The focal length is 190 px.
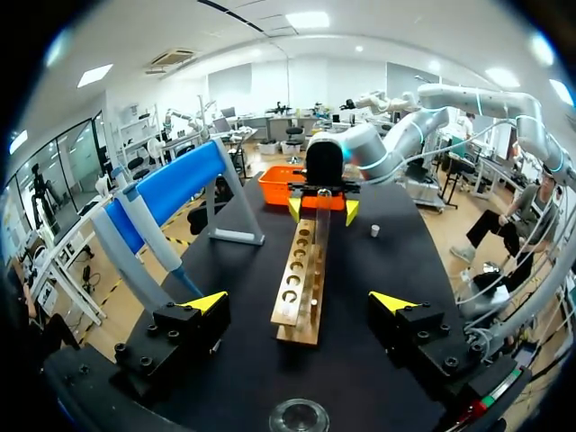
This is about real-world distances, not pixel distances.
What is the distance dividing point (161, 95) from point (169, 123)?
2808mm

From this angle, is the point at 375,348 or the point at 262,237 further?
the point at 262,237

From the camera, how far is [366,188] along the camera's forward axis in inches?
29.06

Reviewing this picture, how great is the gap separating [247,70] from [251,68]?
0.15 metres

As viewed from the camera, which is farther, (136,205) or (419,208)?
(419,208)

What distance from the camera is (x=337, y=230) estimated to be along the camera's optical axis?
523 millimetres

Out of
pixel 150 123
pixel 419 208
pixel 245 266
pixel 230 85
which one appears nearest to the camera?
pixel 245 266

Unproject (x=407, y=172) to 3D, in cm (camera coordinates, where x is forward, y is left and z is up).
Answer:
(200.3, -134.6, 65.1)

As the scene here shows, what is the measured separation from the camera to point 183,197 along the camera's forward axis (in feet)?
0.84

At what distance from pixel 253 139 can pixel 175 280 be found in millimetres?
5533

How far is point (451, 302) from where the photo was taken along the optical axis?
30.1 cm

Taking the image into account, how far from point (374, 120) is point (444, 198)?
2789 mm

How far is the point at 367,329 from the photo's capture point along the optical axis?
0.958ft

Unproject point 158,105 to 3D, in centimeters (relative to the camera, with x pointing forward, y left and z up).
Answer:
(321.5, 357.7, 309.7)

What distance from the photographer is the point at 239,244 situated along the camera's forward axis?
1.594ft

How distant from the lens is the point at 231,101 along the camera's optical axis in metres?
4.72

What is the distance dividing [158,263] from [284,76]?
523.3 centimetres

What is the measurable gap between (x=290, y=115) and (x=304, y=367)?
4.65 m

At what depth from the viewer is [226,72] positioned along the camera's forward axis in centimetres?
414.1

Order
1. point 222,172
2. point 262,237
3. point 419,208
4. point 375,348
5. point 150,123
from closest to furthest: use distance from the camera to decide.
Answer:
point 375,348 → point 222,172 → point 262,237 → point 419,208 → point 150,123

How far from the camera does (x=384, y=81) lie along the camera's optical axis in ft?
11.68

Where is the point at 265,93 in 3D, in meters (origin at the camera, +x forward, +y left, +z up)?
(4.435, 0.891, 3.761)

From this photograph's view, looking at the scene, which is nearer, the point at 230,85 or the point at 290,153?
the point at 290,153
